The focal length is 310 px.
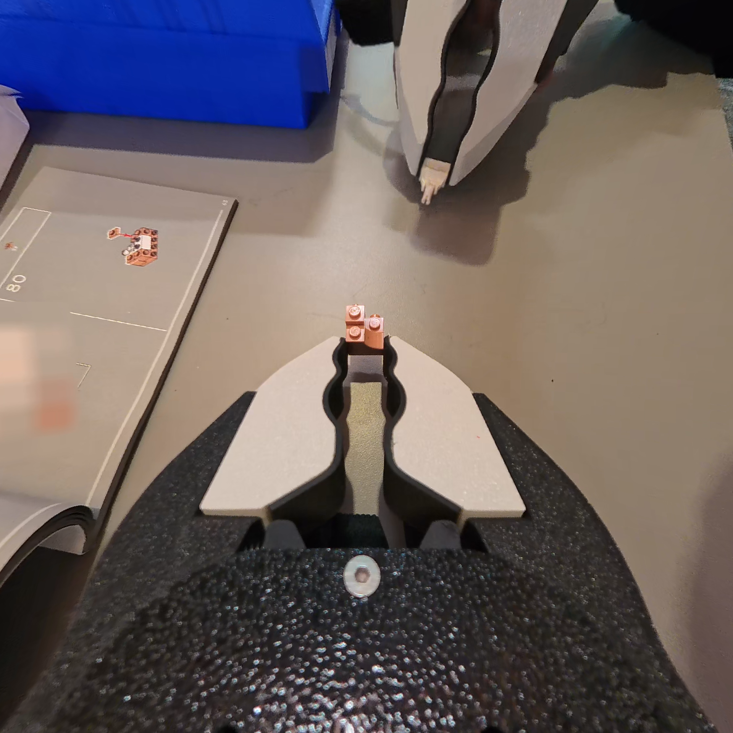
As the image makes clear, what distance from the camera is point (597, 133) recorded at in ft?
0.737

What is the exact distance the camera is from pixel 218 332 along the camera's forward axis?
0.166 metres

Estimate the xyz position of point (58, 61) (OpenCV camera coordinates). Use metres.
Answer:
(-0.183, -0.182, 0.183)

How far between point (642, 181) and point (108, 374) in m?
0.348

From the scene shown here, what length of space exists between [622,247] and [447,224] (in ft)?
0.360

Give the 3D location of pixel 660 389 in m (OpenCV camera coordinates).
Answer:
(0.155, 0.012, 0.162)

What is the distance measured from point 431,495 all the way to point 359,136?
0.800ft

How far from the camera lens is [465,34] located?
192mm

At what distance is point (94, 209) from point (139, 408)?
0.135 m

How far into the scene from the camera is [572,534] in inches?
2.30

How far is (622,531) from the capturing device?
14.0 cm

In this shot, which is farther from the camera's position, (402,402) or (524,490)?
(402,402)

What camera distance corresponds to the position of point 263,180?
20.1 centimetres

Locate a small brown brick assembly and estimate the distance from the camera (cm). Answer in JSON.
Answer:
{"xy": [364, 329], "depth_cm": 13.3}

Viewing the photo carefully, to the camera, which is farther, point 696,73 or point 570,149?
point 696,73

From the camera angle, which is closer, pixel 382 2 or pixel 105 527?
pixel 105 527

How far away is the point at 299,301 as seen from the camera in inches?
6.83

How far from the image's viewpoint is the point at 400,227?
192 millimetres
